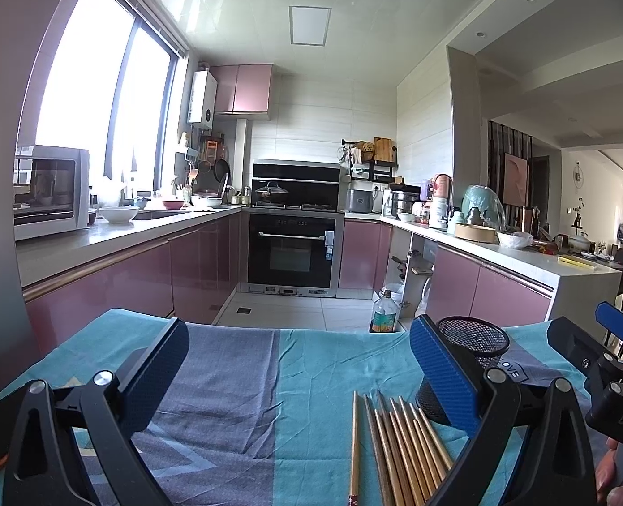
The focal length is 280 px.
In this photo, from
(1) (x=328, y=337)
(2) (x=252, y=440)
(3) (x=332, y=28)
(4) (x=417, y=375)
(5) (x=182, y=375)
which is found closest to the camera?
(2) (x=252, y=440)

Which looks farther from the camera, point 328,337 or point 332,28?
point 332,28

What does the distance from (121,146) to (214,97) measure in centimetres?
129.7

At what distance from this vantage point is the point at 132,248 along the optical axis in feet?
2.373

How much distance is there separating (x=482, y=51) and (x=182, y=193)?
2.880 metres

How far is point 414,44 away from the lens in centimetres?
169.1

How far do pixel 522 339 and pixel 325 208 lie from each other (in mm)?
2386

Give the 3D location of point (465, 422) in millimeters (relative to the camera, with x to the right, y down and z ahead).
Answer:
(49, 54, 65)

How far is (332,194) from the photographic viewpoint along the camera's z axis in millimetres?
2810

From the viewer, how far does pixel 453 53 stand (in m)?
1.515

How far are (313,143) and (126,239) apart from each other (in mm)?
2513

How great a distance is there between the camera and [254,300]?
2.402 meters

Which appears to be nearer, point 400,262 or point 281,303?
point 400,262

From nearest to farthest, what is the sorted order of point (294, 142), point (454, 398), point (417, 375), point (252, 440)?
1. point (454, 398)
2. point (252, 440)
3. point (417, 375)
4. point (294, 142)

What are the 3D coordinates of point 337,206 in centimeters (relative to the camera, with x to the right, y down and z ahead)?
(27.6, -48.4, 282.8)

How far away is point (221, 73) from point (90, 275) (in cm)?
273.6

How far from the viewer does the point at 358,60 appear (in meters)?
2.184

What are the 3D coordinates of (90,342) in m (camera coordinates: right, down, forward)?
(-0.312, 0.133, 0.284)

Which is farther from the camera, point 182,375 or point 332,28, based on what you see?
point 332,28

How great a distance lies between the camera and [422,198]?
6.681 ft

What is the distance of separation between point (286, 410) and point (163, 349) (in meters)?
0.215

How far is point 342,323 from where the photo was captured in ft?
6.839

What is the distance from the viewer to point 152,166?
6.587ft
